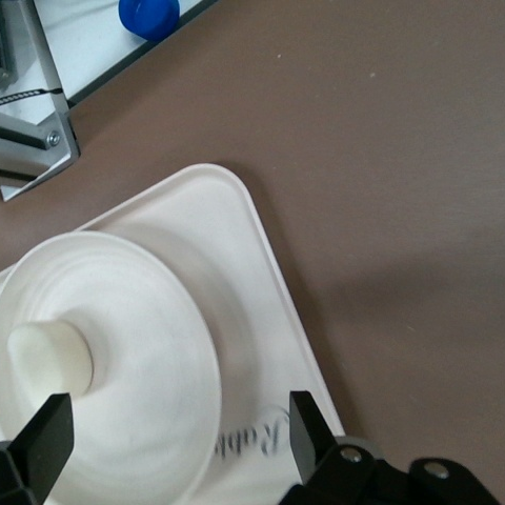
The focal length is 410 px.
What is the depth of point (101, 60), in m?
0.32
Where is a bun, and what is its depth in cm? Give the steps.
Location: (51, 357)
Opposite edges: (11, 370), (89, 351)
Span in the image = √((89 − 11)² + (370 − 351)²) = 80 px
Actual span ≈ 5.9 cm
Depth = focal length × actual span ÷ span in the image = 410 × 5.9 ÷ 80 = 30.2 cm
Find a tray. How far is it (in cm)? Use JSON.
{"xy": [238, 263], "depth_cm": 25.8}
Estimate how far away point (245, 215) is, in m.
0.26
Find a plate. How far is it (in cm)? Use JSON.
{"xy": [142, 348], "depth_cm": 29.0}
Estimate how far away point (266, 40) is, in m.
0.26
